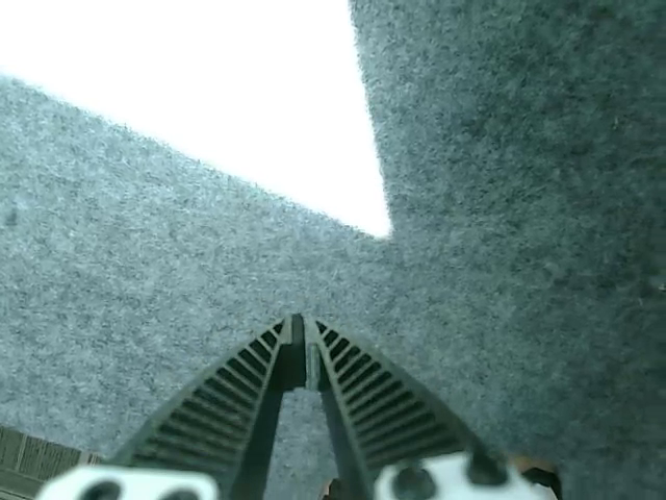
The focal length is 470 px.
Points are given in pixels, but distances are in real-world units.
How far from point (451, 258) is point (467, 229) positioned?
0.050 feet

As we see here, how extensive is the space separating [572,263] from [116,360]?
227mm

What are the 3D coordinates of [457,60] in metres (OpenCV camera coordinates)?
(0.050, -0.075, 0.187)

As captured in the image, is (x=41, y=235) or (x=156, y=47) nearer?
(x=156, y=47)

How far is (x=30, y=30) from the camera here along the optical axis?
18.6 centimetres

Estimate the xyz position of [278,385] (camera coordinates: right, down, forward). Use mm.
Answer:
(-13, 32, 113)

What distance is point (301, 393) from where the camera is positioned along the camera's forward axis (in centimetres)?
24.4

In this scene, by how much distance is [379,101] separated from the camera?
0.193m

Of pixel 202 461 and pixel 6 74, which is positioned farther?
pixel 6 74

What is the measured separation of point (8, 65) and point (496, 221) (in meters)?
0.215

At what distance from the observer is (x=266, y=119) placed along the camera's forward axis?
0.196 meters

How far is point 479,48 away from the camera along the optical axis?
18.5 cm

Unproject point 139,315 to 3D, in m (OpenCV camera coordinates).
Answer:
(-0.093, 0.031, 0.230)

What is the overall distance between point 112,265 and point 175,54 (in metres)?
0.099

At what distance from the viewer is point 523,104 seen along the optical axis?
0.192m

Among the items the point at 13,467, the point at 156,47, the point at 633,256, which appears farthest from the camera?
the point at 13,467

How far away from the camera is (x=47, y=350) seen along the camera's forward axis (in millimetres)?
238

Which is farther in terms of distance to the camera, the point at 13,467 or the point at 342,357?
the point at 13,467

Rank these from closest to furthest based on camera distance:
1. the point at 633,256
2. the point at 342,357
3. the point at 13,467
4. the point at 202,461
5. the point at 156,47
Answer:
the point at 202,461
the point at 342,357
the point at 156,47
the point at 633,256
the point at 13,467

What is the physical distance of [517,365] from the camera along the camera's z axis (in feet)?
0.767

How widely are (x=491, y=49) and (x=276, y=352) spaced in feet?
0.482

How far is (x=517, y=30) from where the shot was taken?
18.3 centimetres

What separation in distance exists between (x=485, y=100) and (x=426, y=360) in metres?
0.124
